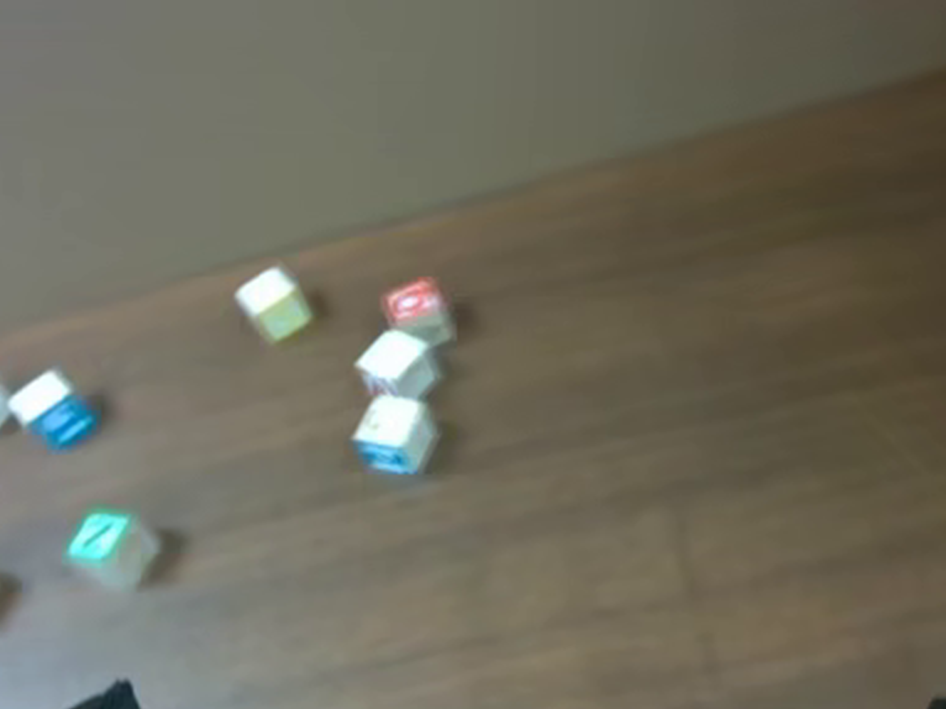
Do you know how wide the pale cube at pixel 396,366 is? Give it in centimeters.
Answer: Best guess: 4.0 centimeters.
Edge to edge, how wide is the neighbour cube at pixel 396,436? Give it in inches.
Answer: 1.6 inches wide.
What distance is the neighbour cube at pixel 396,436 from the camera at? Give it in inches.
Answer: Depth: 17.1 inches.
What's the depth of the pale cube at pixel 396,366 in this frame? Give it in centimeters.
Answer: Approximately 46.2 centimeters.
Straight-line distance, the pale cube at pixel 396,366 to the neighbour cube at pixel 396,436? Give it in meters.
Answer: Roughly 0.049 meters.
